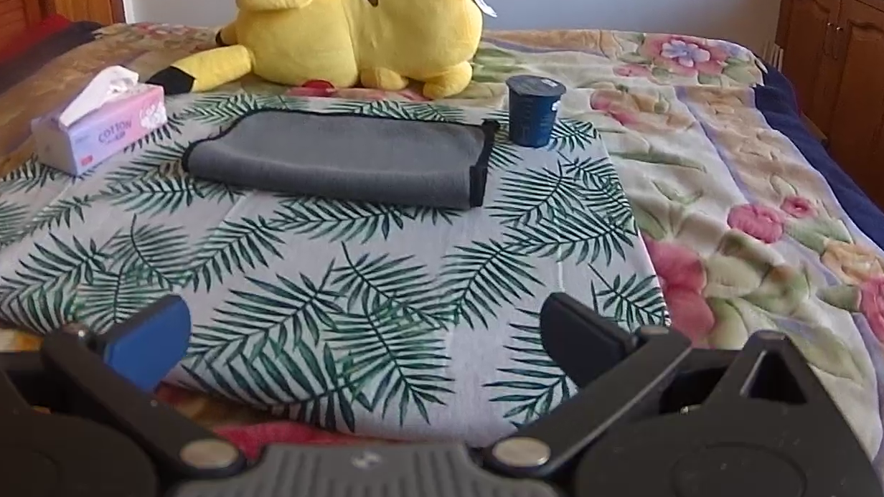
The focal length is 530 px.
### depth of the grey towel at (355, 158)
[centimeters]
52.0 centimeters

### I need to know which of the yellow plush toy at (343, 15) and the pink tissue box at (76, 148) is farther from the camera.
the yellow plush toy

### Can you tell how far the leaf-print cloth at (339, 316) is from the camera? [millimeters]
343 millimeters

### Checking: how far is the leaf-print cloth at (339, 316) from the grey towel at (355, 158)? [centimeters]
20.9 centimeters

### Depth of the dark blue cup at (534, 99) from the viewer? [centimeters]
53.7 centimeters

